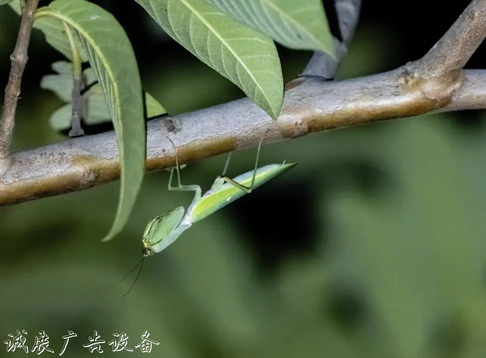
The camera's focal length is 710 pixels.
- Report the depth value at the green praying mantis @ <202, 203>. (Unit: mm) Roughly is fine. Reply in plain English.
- Roughly 141 mm.
